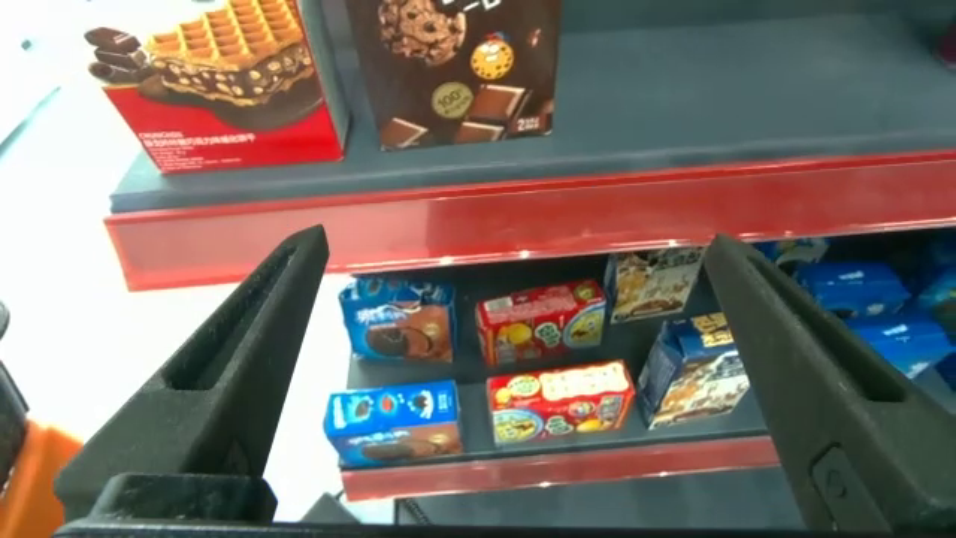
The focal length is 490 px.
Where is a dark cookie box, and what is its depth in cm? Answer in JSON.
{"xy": [454, 67], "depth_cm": 21.5}
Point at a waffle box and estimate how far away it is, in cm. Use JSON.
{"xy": [217, 75], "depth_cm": 20.6}
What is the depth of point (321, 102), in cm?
22.1
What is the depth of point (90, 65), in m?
0.200
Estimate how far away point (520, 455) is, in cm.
51.9
